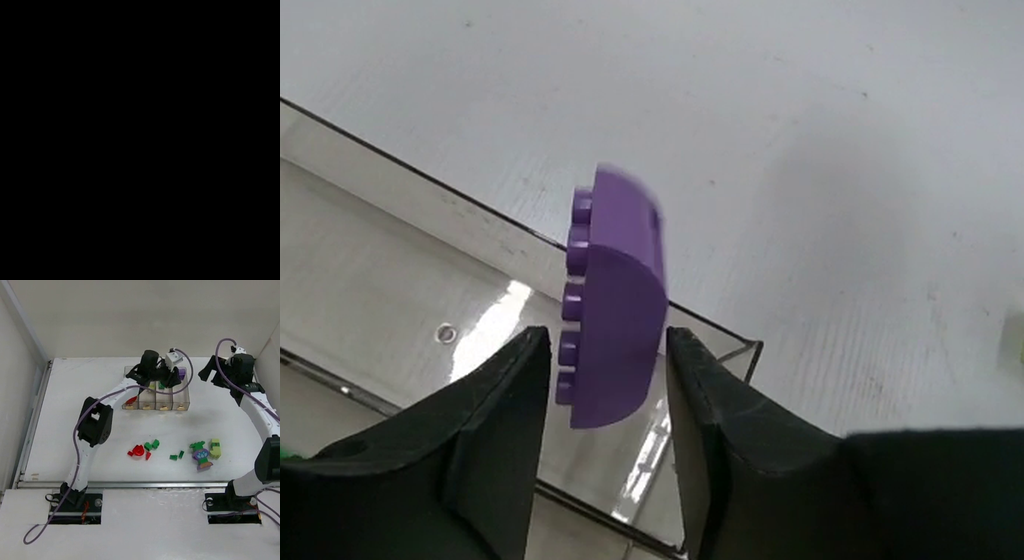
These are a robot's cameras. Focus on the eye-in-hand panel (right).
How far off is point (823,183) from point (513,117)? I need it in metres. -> approx. 0.173 metres
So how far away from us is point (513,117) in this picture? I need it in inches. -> approx. 11.4 inches
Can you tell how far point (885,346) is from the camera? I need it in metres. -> approx. 0.305 metres
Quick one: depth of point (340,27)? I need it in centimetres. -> approx. 27.9 centimetres
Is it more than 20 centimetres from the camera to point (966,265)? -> yes
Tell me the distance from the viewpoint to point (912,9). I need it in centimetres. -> approx. 39.2 centimetres
